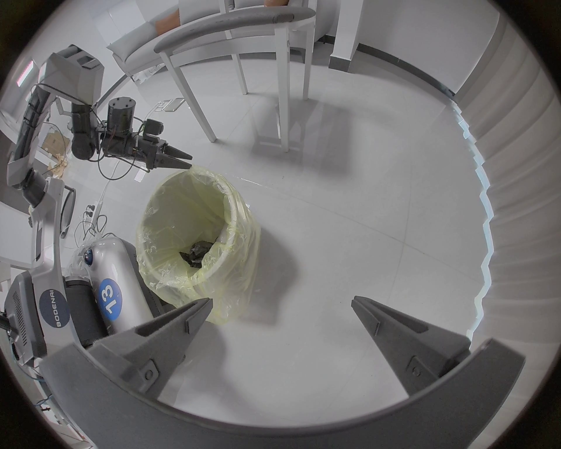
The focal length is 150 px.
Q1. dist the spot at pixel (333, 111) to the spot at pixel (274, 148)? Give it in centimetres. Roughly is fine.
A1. 37 cm

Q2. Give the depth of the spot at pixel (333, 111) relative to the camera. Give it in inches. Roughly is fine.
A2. 23 in

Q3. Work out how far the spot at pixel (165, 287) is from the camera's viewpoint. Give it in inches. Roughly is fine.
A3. 8 in

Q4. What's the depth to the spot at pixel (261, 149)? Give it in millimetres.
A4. 558 mm

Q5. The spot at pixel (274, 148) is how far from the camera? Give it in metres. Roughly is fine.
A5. 0.55 m

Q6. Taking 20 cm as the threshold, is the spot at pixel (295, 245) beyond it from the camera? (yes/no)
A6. yes

